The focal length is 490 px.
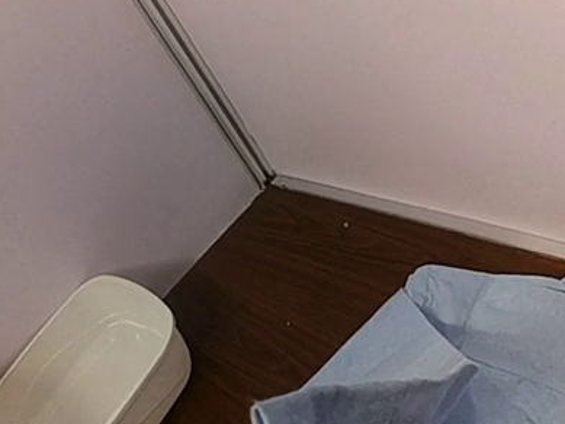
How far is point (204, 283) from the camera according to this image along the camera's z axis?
695 millimetres

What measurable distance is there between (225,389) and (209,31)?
0.476m

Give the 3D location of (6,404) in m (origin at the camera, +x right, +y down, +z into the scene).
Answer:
(-0.412, 0.280, 0.614)

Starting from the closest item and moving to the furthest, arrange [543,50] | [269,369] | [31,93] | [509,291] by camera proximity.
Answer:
[543,50] < [509,291] < [269,369] < [31,93]

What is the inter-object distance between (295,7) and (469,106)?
0.216m

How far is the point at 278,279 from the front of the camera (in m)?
0.631

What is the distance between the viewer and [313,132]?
0.679 metres

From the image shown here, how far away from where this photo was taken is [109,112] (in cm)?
68.5

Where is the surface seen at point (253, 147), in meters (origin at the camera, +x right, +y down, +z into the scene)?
(-0.049, -0.109, 0.829)

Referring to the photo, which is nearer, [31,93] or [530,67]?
[530,67]

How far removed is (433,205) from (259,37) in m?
0.305

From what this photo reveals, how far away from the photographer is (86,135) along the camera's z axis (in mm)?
668

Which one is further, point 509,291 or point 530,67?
point 509,291

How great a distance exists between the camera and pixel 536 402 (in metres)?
0.345

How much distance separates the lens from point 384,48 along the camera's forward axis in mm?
468

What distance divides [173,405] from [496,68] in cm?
50.2

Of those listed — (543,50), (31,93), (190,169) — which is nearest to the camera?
(543,50)

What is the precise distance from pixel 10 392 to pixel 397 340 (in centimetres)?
56.0

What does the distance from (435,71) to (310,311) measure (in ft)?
0.979

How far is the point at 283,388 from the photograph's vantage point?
497 millimetres

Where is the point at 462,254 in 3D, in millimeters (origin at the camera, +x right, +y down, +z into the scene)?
(197, 46, 514)

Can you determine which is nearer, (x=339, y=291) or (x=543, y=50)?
(x=543, y=50)

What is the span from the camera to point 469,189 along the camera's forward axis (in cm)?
52.8
